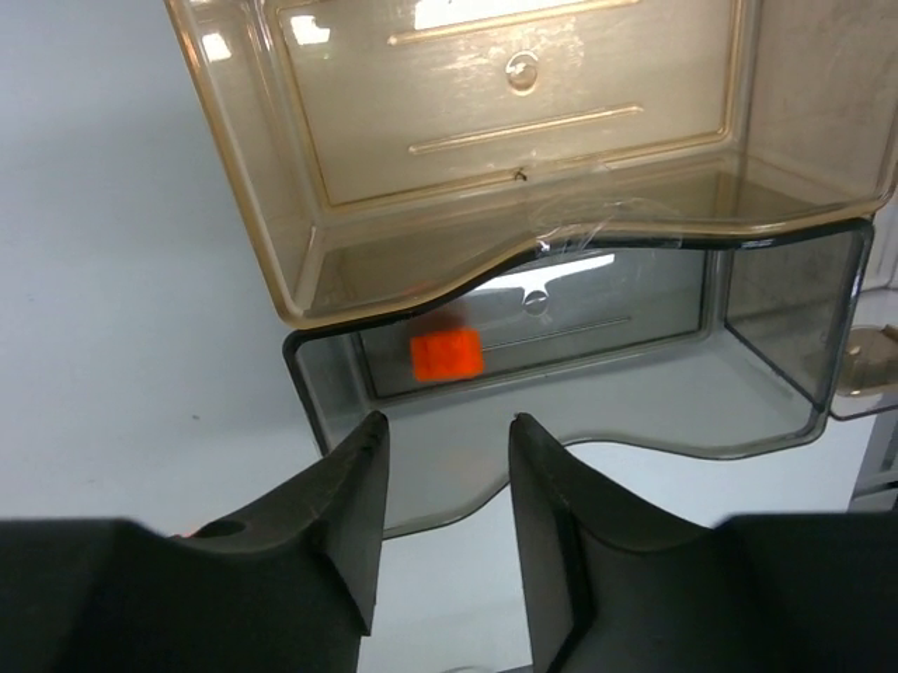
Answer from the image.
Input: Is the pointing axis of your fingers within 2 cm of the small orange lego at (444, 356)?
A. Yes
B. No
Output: B.
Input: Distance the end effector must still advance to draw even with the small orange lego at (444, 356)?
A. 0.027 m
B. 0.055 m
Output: B.
